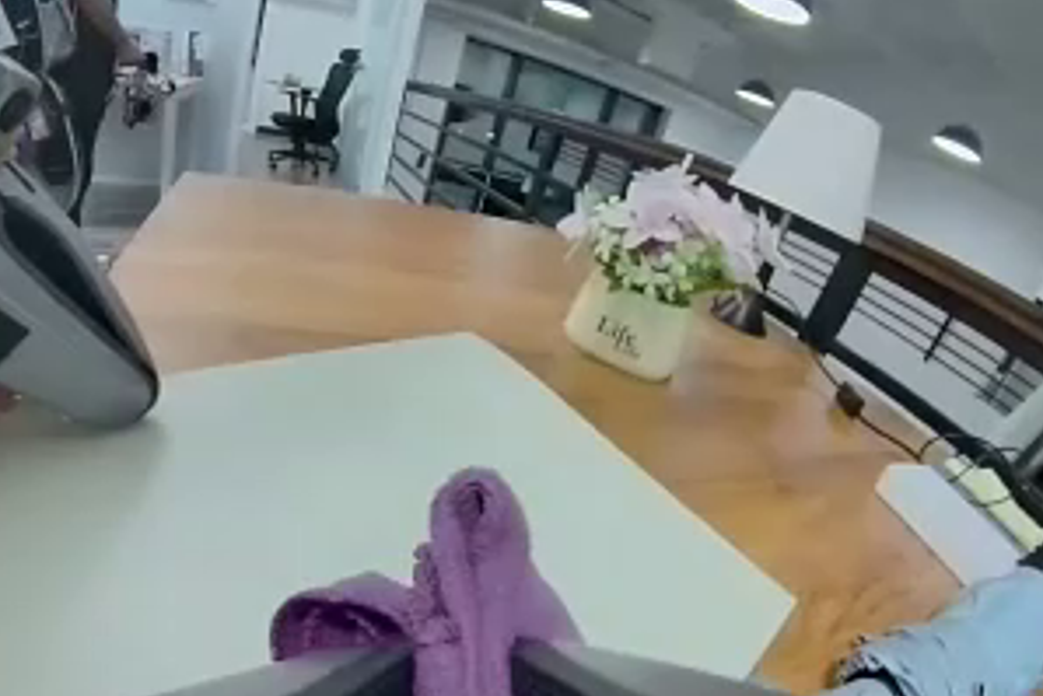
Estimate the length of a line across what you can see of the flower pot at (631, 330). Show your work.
Real span ~ 11.4 cm
Edges: (573, 307), (681, 349)
Span in pixels = sqrt((681 - 573)**2 + (349 - 307)**2) = 116 px
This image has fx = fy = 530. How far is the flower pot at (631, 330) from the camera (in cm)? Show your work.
Depth = focal length * real span / span in pixels = 530 * 11.4 / 116 = 52.1 cm
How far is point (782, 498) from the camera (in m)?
0.39
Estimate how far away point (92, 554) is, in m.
0.14
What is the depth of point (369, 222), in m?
0.72
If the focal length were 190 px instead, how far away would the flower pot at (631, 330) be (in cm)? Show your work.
Depth = focal length * real span / span in pixels = 190 * 11.4 / 116 = 18.7 cm
